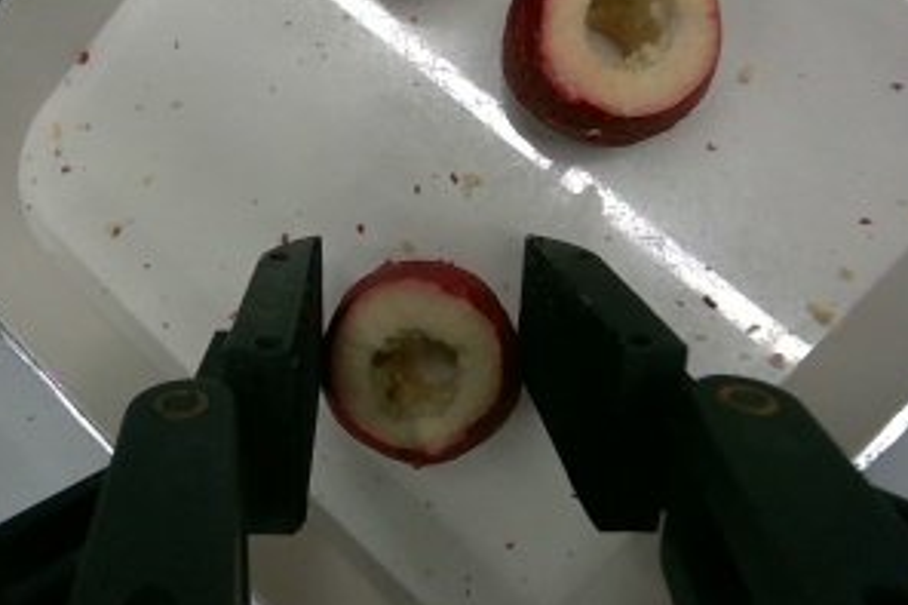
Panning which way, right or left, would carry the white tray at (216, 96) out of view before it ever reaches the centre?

right

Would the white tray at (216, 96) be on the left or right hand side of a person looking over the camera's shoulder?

left

